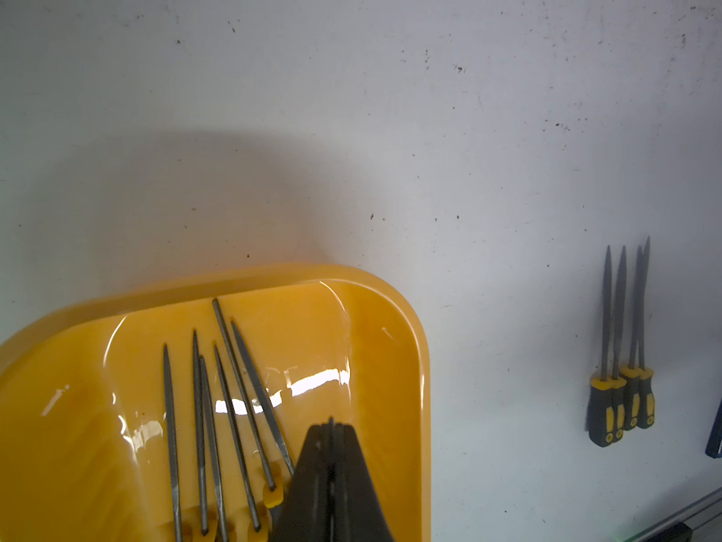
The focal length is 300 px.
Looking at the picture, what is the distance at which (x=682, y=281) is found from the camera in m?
0.320

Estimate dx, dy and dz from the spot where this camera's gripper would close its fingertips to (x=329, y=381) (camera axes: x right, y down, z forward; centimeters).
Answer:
(-1.3, 1.7, 10.0)

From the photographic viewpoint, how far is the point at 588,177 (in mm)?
245

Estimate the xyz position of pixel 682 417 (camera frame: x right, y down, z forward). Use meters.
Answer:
(0.362, 0.155, 0.380)

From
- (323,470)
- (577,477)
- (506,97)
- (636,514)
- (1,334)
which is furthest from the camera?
(636,514)

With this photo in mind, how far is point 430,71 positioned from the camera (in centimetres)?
18.1

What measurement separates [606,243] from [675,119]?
0.349 feet

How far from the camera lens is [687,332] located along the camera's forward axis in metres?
0.343

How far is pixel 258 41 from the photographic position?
14.5 cm

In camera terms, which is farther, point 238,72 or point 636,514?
point 636,514

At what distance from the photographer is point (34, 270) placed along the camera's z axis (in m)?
0.129

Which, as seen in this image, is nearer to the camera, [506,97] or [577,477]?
[506,97]

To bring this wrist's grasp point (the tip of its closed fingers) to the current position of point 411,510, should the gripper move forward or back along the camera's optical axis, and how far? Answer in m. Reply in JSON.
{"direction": "forward", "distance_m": 0.072}

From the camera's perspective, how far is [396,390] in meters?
0.163

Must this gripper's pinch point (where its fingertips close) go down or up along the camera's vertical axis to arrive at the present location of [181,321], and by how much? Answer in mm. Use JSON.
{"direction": "up", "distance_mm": 24}

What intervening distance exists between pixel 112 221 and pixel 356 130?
5.24 inches

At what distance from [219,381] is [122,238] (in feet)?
0.284

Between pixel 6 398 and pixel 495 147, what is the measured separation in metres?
0.268

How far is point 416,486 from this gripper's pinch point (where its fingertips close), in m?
0.090

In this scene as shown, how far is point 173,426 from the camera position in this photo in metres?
0.163

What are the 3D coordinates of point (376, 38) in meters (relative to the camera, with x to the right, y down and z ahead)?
(0.007, -0.119, 0.166)

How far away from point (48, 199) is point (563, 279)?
334mm

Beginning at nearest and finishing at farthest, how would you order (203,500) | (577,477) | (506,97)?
(203,500) < (506,97) < (577,477)

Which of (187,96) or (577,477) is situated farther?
(577,477)

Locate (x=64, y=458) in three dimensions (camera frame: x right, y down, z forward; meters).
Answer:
(-0.130, 0.077, 0.123)

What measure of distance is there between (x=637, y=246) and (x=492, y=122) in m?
0.187

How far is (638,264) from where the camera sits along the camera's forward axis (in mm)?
289
